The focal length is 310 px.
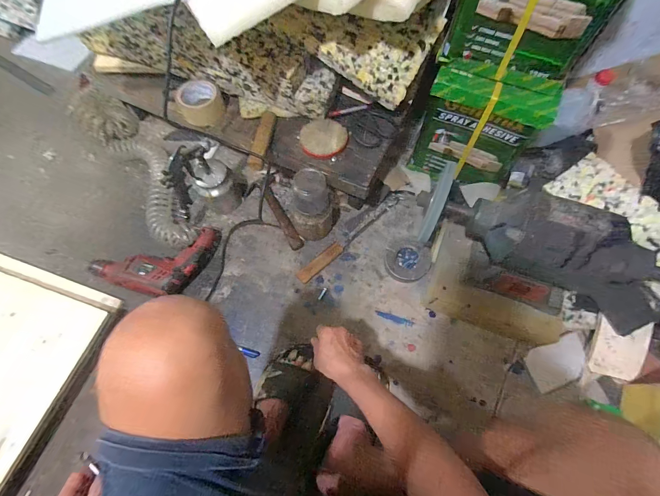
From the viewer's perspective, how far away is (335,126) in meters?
0.709

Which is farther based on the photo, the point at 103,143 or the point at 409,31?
the point at 103,143

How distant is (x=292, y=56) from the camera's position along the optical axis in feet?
2.160

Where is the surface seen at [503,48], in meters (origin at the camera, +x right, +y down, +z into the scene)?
(0.324, -0.373, 0.587)

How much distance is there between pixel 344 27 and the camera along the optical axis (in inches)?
25.47

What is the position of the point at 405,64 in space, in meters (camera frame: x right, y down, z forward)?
(0.161, -0.391, 0.672)

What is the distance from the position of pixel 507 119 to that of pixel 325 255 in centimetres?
49.8

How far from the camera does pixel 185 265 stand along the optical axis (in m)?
0.769

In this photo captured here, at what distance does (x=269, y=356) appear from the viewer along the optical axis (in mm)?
706

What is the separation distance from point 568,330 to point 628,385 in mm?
157

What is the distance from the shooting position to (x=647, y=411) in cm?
57.9

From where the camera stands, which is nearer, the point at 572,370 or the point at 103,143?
the point at 572,370

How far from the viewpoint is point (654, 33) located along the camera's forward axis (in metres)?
0.666

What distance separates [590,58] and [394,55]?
1.666 ft

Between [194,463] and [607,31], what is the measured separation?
1107 mm

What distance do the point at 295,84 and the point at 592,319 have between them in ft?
2.698

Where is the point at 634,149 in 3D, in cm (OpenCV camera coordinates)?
(64.5, -20.9, 66.5)

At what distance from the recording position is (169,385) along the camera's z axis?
0.237m

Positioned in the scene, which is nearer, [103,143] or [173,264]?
[173,264]

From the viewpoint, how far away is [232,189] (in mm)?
874

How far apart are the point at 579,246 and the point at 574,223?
3.8cm
